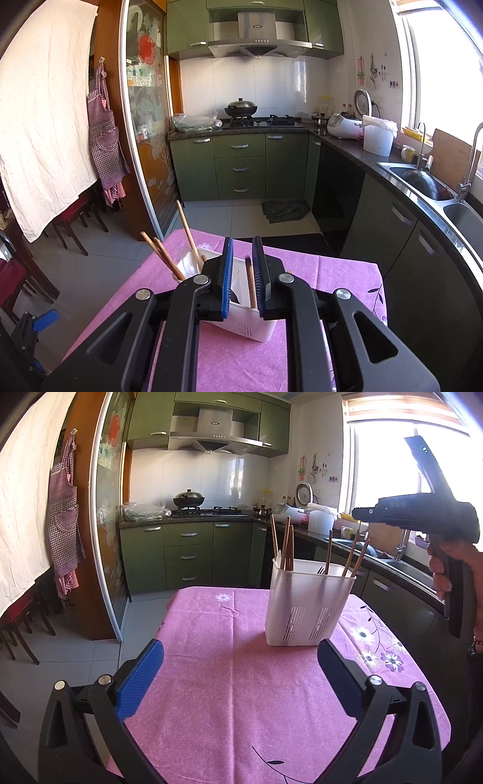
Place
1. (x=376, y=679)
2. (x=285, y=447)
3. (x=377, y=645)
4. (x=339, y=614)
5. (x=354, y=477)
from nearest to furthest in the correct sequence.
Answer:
(x=376, y=679) < (x=339, y=614) < (x=377, y=645) < (x=354, y=477) < (x=285, y=447)

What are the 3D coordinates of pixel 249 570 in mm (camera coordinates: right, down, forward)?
(105, -213, 2001)

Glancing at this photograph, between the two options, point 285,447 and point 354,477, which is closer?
point 354,477

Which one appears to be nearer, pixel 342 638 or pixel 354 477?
pixel 342 638

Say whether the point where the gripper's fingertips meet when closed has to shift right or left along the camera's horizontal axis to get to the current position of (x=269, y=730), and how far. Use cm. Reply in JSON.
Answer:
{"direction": "right", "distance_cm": 4.0}

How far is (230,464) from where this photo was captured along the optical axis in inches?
74.82

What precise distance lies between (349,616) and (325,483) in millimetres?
1576

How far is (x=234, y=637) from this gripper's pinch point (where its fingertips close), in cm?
23.8

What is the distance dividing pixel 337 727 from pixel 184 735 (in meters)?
0.211

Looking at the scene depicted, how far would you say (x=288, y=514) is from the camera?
143.5cm

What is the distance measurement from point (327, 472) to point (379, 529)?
2.588ft

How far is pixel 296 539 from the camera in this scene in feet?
4.006

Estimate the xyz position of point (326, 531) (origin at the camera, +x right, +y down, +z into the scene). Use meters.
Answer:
(0.649, -0.441, 1.241)

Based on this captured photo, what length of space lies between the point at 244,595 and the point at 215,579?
1450mm

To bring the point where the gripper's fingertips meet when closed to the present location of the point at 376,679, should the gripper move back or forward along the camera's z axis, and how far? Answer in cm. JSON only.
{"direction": "back", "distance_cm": 7.0}

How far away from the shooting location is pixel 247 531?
179.6 cm

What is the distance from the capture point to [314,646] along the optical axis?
13.52 inches

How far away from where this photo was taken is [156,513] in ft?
4.869

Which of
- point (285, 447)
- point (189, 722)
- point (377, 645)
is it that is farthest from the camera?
point (285, 447)

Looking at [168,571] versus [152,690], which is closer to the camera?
[152,690]

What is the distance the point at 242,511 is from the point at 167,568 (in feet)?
3.755

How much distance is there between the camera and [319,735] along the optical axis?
179 millimetres

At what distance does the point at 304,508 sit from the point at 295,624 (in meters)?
1.561

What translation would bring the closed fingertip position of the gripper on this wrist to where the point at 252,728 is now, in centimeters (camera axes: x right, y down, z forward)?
(1.7, 14.9, 6.5)

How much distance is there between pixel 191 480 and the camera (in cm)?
181.7

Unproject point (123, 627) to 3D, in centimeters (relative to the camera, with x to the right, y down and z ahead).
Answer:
(-97.5, 32.3, 131.7)

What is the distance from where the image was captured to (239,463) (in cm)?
192.5
